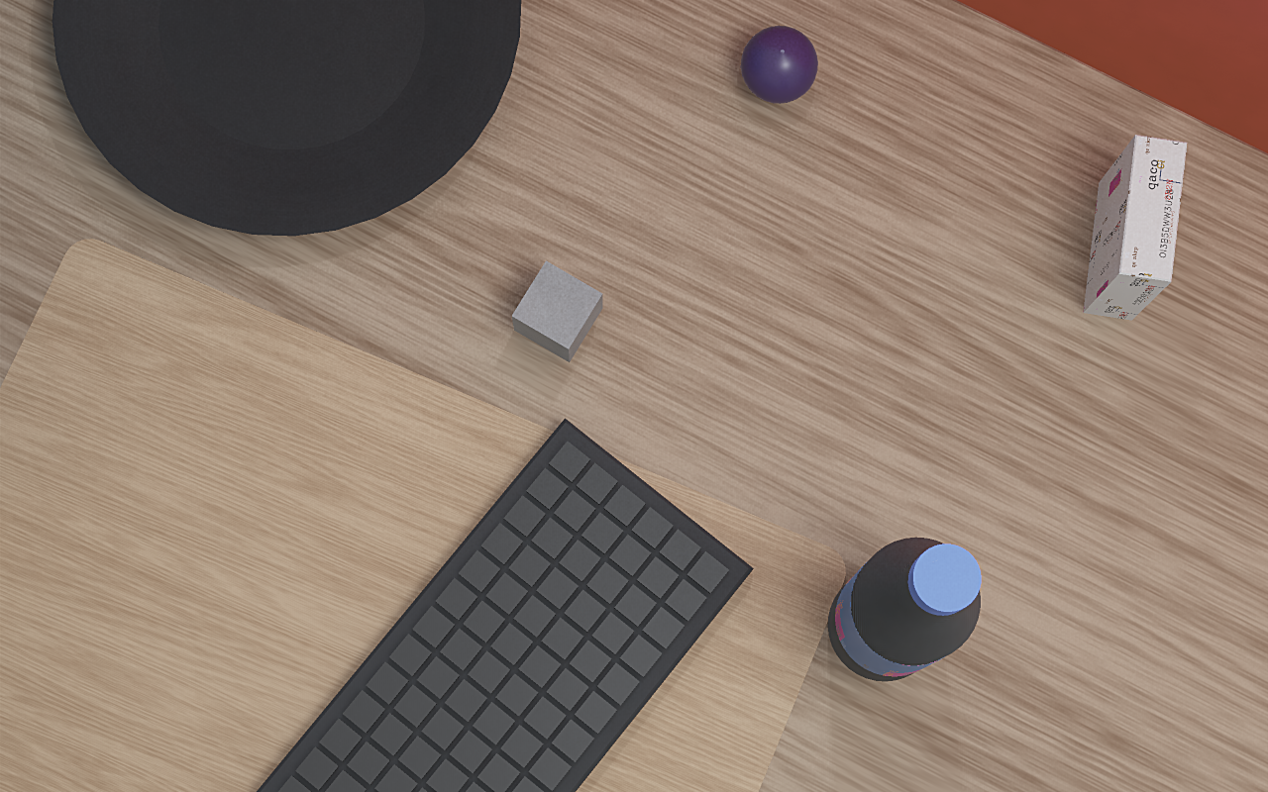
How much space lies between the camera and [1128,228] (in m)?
1.190

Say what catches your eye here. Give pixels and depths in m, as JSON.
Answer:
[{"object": "cube", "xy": [557, 311], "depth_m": 1.234}, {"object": "ball", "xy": [779, 64], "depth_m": 1.255}]

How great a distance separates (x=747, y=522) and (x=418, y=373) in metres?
0.197

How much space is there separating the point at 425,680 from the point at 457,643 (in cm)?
2.5

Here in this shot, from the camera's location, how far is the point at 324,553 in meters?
1.242

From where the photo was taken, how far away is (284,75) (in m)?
1.289

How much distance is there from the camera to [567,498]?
4.045 feet

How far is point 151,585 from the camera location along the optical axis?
1238mm

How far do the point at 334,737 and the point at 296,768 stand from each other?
26 mm

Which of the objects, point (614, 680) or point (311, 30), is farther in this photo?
point (311, 30)

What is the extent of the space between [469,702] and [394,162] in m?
0.299

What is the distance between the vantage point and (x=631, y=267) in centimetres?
127.6

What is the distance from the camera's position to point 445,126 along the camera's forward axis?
50.10 inches

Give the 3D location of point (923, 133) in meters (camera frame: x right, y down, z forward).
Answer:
(0.162, -0.147, 1.293)

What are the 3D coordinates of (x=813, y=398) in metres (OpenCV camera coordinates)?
(0.099, 0.001, 1.263)

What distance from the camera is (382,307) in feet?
4.164
